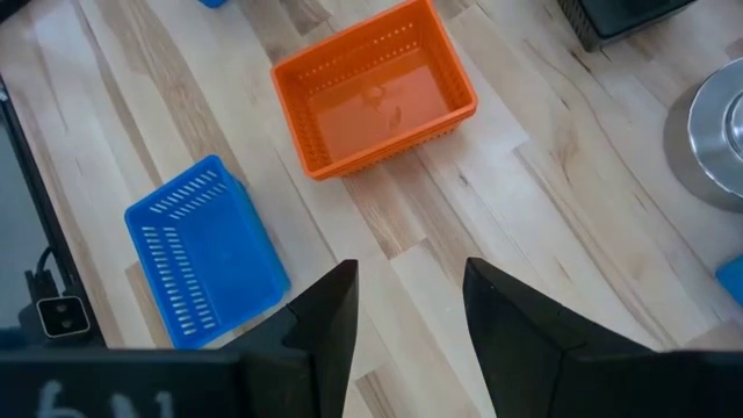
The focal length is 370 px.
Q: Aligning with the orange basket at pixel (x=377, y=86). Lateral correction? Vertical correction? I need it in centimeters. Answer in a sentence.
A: The alignment correction needed for the orange basket in the end effector's frame is 0.8 cm to the left and 4.1 cm up.
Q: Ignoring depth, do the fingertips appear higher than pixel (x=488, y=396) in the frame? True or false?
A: True.
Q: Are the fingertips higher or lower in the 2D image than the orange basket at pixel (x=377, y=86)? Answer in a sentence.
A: The fingertips are lower in the 2D image.
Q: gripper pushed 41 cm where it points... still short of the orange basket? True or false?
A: false
